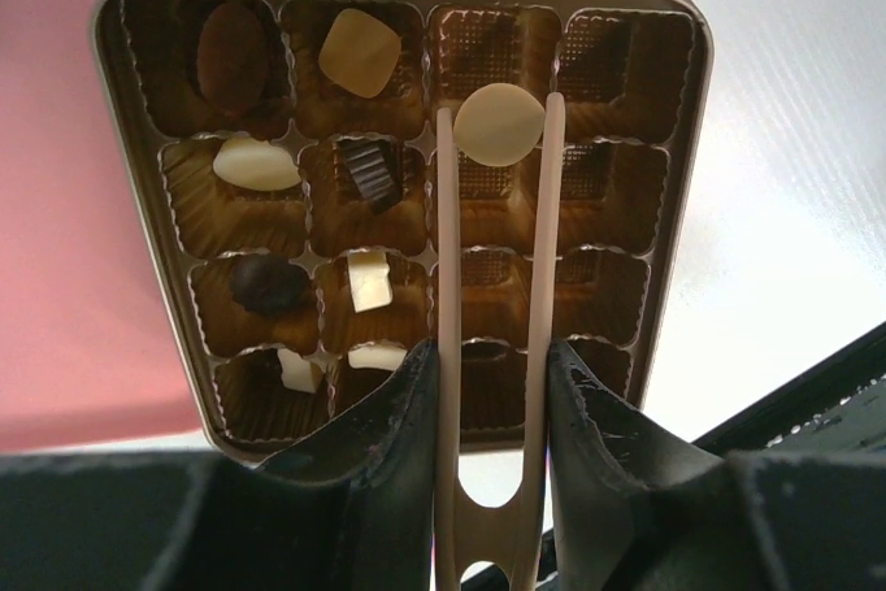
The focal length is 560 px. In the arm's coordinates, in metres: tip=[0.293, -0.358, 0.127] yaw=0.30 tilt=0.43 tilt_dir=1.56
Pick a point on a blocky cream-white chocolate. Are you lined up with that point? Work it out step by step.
Blocky cream-white chocolate: pixel (369, 269)
Where the gripper would land: (464, 216)
Error right in the image ≈ -0.039 m
Error up in the image ≈ -0.011 m
Image right, in the arm's axes = (cos(yaw), sin(yaw)) = (cos(0.30), sin(0.30)) = (0.955, 0.296)
Image up, in the arm's axes = (-sin(yaw), cos(yaw)) = (-0.296, 0.955)
Move = error right × image right + error up × image up = -0.039 × (0.955, 0.296) + (-0.011) × (-0.296, 0.955) = (-0.034, -0.022) m
Goal = tip + move = (0.293, -0.358) + (-0.034, -0.022) = (0.259, -0.380) m
Length of the move = √((-0.034)² + (-0.022)²) = 0.040 m
Lined up (within 0.02 m)? 0.040 ≥ 0.02, so no
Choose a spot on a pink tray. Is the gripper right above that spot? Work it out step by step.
Pink tray: pixel (63, 363)
Where the gripper would land: (464, 216)
Error right in the image ≈ -0.192 m
Error up in the image ≈ -0.068 m
Image right, in the arm's axes = (cos(yaw), sin(yaw)) = (cos(0.30), sin(0.30)) = (0.955, 0.296)
Image up, in the arm's axes = (-sin(yaw), cos(yaw)) = (-0.296, 0.955)
Move = error right × image right + error up × image up = -0.192 × (0.955, 0.296) + (-0.068) × (-0.296, 0.955) = (-0.163, -0.122) m
Goal = tip + move = (0.293, -0.358) + (-0.163, -0.122) = (0.130, -0.480) m
Length of the move = √((-0.163)² + (-0.122)²) = 0.204 m
Lined up (within 0.02 m)? 0.204 ≥ 0.02, so no
